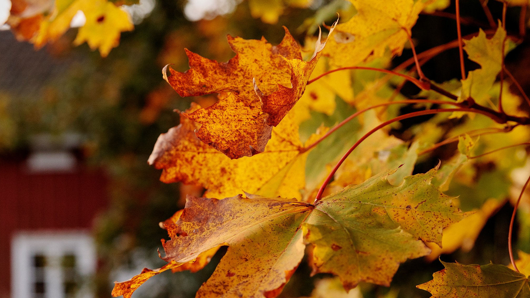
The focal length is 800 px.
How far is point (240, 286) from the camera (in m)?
0.35
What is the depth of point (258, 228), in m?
0.35
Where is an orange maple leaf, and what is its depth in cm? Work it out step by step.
Position in the image: (245, 92)
Endpoints: (194, 120), (323, 46)
Span in pixels = sqrt((323 - 194)**2 + (120 - 46)**2) = 149 px
Physical span ~ 6.6 cm
Depth = focal length * physical span / span in pixels = 800 * 6.6 / 149 = 35.4 cm
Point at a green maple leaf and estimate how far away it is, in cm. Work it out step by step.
Position in the image: (294, 224)
Endpoints: (115, 285), (457, 208)
Span in pixels = sqrt((457 - 115)**2 + (285 - 208)**2) = 351 px
Physical span ~ 15.5 cm
Depth = focal length * physical span / span in pixels = 800 * 15.5 / 351 = 35.3 cm
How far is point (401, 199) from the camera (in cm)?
35.5
